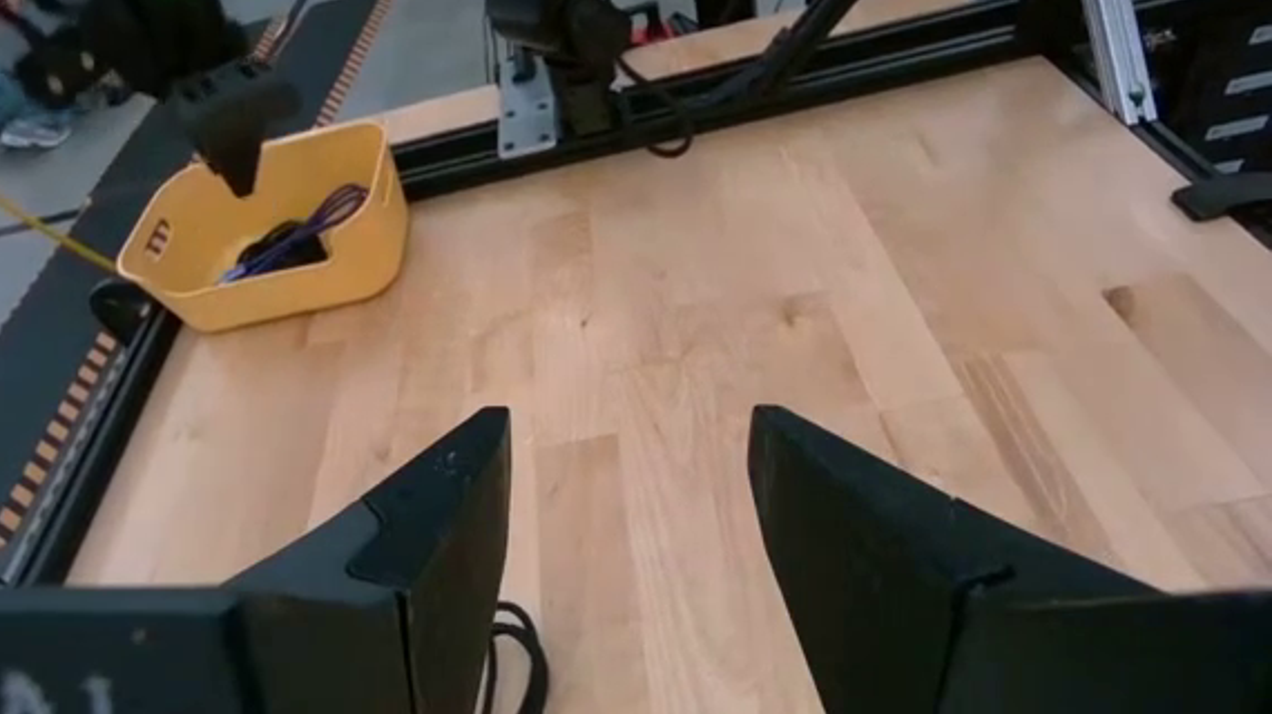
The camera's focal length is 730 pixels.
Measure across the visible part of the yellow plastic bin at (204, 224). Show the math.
Actual span ≈ 21.5 cm
Edges: (121, 269), (405, 198)
Span in the image = √((405 - 121)² + (269 - 198)²) = 293 px
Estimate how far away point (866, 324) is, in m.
0.42
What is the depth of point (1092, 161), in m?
0.47
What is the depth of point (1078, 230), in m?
0.43
